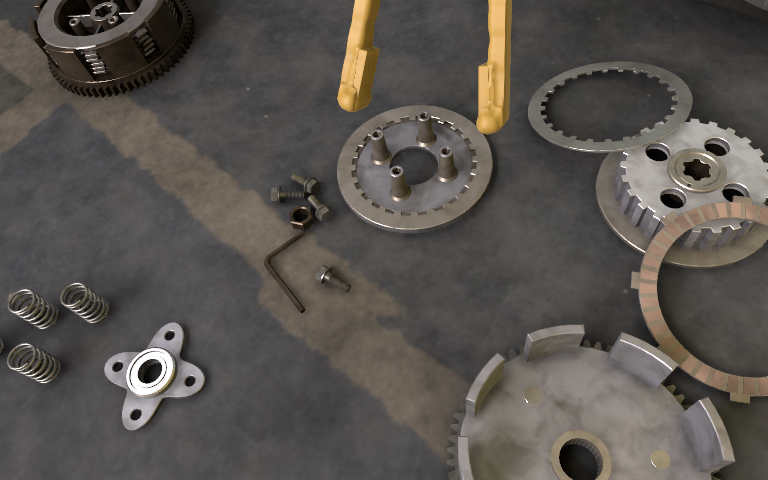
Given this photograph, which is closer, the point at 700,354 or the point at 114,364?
the point at 700,354

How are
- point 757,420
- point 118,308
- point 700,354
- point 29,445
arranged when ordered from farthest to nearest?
point 118,308, point 29,445, point 700,354, point 757,420

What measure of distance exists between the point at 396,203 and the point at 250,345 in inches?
5.45

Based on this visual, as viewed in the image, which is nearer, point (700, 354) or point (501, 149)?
point (700, 354)

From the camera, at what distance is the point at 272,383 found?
1.171ft

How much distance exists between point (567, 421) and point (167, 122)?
0.384 metres

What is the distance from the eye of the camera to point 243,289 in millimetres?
394

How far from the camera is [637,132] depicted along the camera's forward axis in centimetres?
41.9

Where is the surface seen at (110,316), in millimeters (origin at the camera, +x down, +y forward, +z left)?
(52, 396, 187)

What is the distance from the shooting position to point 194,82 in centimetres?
50.7

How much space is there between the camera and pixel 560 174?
40.9 centimetres

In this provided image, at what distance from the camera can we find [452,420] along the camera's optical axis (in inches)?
13.06

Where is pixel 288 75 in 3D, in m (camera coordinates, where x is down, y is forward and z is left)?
(-0.141, 0.496, 0.082)

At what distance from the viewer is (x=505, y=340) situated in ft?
1.155

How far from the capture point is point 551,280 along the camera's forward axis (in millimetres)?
368

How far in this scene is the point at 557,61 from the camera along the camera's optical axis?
0.465 meters

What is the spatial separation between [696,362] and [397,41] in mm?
340

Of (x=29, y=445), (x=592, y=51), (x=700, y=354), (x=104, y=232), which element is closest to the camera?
(x=700, y=354)

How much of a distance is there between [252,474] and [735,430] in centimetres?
26.7

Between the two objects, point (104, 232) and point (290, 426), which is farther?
point (104, 232)

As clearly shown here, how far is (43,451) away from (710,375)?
1.293 feet

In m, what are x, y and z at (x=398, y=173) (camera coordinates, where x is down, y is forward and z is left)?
(-0.046, 0.399, -0.010)

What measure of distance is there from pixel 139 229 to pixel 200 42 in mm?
203
